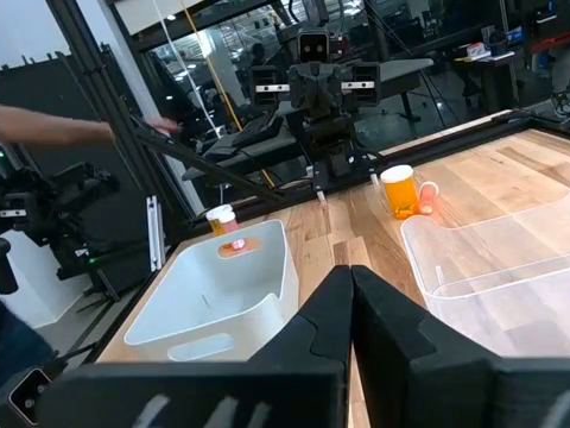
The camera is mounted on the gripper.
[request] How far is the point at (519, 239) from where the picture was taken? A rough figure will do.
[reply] Approx. 16 in
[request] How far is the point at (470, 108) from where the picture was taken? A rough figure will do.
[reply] Approx. 132 in
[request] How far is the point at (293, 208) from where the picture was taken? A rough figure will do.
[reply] Approx. 29 in
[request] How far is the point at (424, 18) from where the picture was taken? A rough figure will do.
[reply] Approx. 119 in
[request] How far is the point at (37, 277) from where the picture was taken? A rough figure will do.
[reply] Approx. 110 in
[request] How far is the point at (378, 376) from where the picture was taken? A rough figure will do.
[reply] Approx. 3 in
